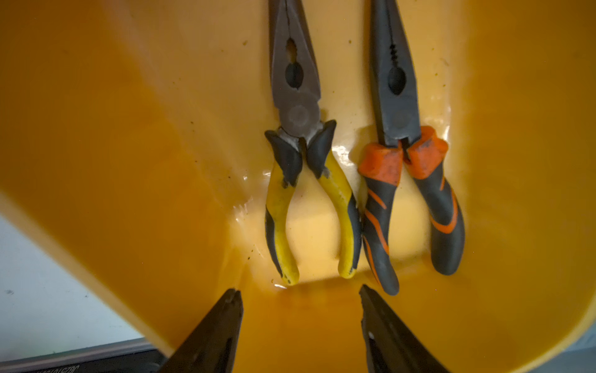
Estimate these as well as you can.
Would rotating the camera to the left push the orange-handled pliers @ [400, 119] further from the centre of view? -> Yes
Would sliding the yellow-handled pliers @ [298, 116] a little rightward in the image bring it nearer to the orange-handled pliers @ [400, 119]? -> Yes
